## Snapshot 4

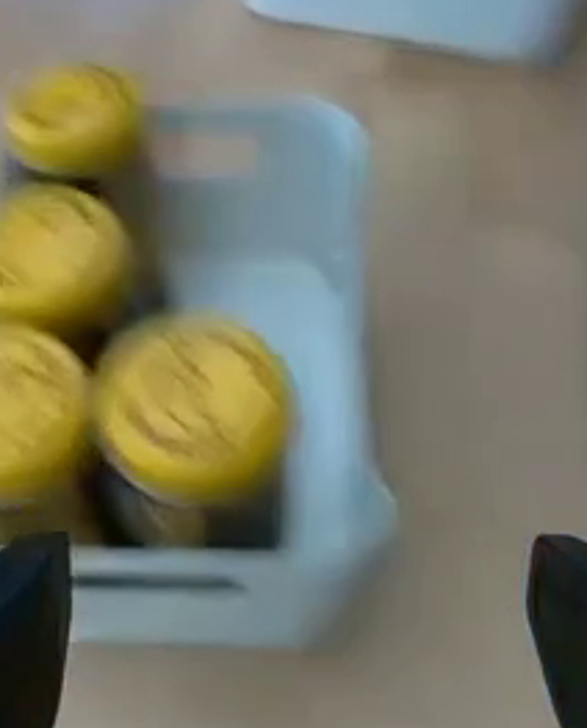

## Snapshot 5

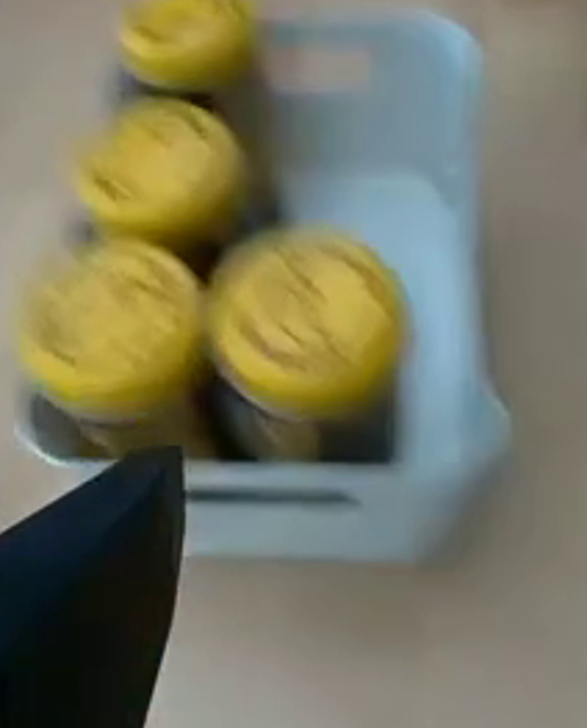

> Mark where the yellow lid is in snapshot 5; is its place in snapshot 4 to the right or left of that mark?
Left
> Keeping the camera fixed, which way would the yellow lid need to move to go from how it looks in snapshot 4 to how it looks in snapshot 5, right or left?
Right
